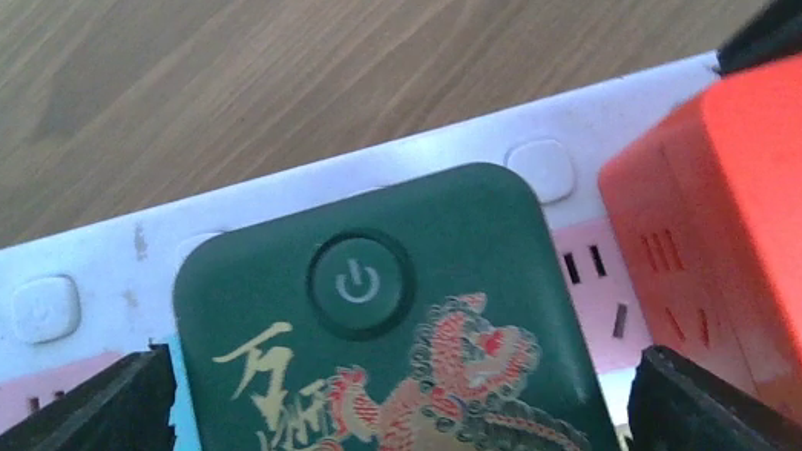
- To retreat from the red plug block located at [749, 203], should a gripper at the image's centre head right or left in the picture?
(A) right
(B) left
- (B)
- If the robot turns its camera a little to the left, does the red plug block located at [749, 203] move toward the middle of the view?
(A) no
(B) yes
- (A)
